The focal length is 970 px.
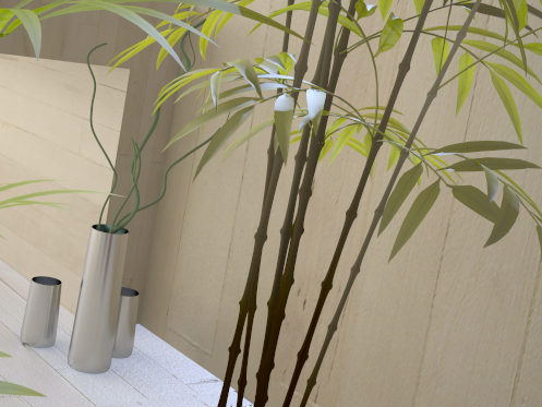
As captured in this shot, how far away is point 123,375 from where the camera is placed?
1978mm

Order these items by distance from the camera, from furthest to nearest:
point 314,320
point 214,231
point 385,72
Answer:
point 214,231 → point 385,72 → point 314,320

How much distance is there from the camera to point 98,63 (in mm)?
2064

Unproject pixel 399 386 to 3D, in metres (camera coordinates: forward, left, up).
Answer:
(1.68, -0.21, -0.31)

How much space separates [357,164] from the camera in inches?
69.3

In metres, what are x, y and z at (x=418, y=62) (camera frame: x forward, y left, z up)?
(1.65, -0.25, 0.24)

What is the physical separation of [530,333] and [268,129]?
698mm

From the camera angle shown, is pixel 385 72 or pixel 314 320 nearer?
pixel 314 320

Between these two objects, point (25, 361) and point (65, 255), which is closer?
point (25, 361)

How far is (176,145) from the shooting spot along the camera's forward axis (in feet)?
7.24

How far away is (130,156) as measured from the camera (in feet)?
7.14

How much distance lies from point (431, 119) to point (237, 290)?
610 mm

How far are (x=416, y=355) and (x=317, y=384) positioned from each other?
0.82ft

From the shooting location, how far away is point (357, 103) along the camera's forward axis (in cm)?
176

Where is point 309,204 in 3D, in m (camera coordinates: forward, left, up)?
(1.86, -0.07, 0.00)

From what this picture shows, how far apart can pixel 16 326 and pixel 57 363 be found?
21cm

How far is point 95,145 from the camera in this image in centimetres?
223

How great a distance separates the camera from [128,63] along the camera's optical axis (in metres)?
2.11

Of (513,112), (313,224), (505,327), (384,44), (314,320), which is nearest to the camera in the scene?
(384,44)

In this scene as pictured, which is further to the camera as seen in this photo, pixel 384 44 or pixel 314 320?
pixel 314 320

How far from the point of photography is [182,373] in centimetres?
205

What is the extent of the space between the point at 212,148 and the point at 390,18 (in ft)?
0.86

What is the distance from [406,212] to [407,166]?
0.08 meters
